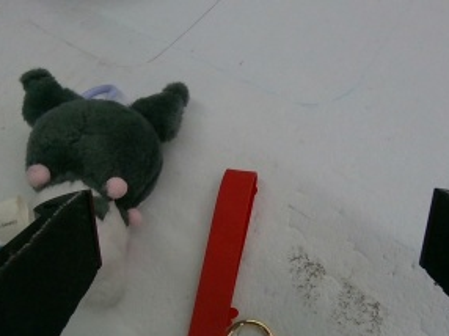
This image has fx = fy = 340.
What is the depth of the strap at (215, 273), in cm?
16.1
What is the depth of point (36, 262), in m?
0.07
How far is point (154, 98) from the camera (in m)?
0.19
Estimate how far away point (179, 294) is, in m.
0.17
